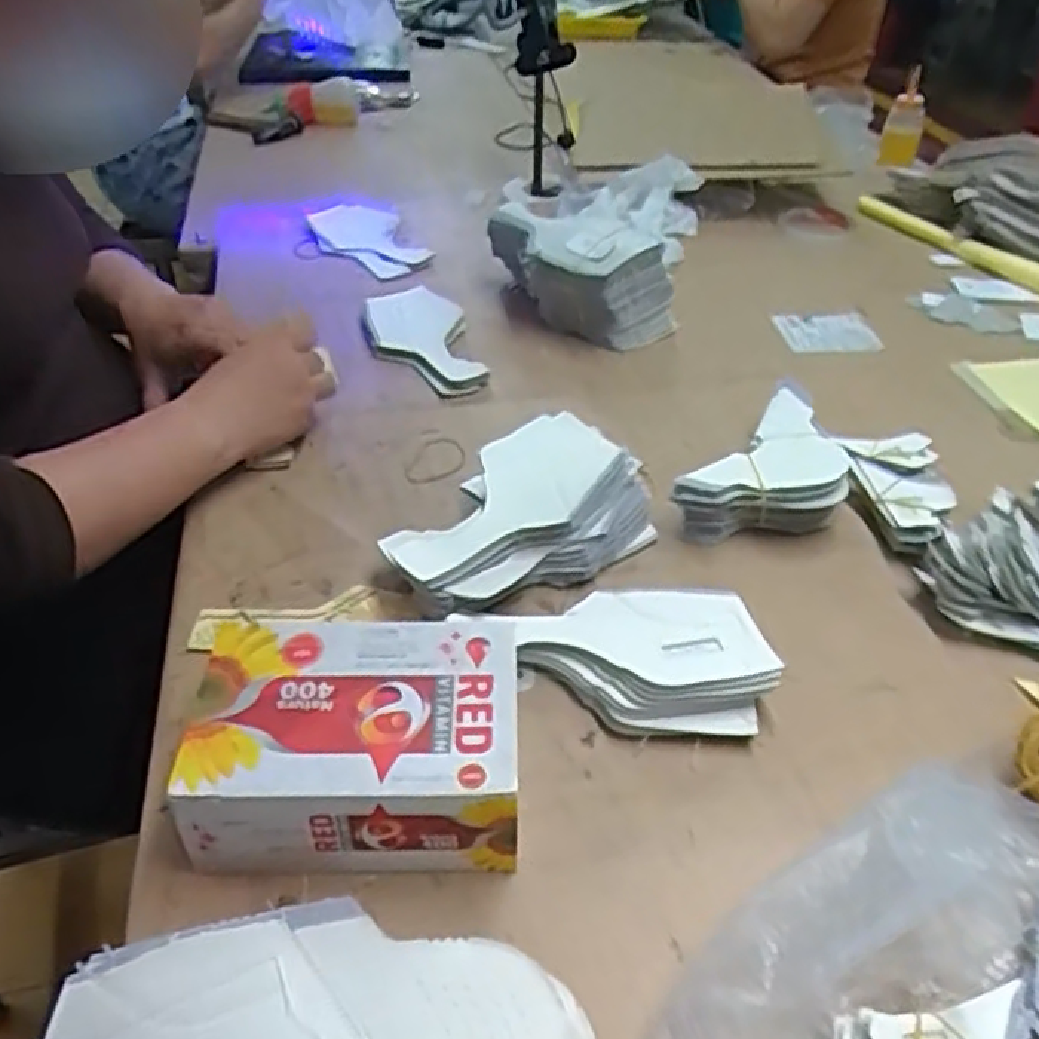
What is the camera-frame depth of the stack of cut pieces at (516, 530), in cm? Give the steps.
Opposite edges: (412, 588), (633, 456)
Real size across the view ≈ 17.6 cm
Size in the image = √((633 - 412)² + (588 - 456)²) = 257 px
Focal length ≈ 920 px
Distance from the camera = focal length × real size / size in the image = 920 × 17.6 / 257 = 63.0 cm
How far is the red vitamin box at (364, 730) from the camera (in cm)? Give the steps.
Opposite edges: (176, 747), (517, 747)
Real size across the view ≈ 17.4 cm
Size in the image = 517 - 176 = 341 px
Distance from the camera = focal length × real size / size in the image = 920 × 17.4 / 341 = 46.9 cm
